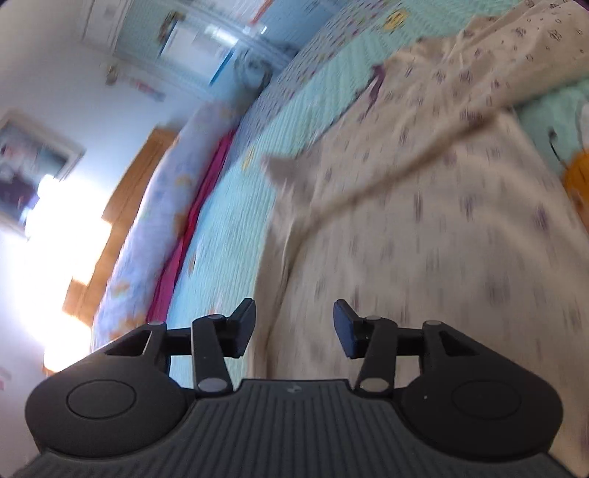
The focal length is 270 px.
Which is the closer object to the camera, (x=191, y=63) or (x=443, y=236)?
(x=443, y=236)

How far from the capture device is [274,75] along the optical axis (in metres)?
2.003

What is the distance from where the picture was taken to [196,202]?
1.151 m

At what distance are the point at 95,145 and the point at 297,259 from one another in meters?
1.965

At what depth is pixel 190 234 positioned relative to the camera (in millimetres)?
1049

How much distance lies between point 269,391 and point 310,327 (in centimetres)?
19.5

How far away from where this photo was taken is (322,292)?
0.256 metres

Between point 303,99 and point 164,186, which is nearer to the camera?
point 303,99

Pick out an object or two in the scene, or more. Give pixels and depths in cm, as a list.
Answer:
- garment (441, 220): 18.5 cm
- wooden headboard (122, 191): 135.5 cm

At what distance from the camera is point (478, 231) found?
0.154m

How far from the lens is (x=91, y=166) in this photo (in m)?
1.418

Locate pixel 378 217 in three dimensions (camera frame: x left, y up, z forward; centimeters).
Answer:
(-7.6, 2.4, 24.7)

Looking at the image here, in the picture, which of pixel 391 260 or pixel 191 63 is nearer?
pixel 391 260

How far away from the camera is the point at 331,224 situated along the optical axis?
296mm

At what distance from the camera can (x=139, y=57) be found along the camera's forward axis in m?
1.829

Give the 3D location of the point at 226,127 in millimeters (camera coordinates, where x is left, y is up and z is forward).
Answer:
(391, 639, 1390)

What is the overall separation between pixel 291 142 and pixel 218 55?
1997mm

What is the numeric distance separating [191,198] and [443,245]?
3.745 feet
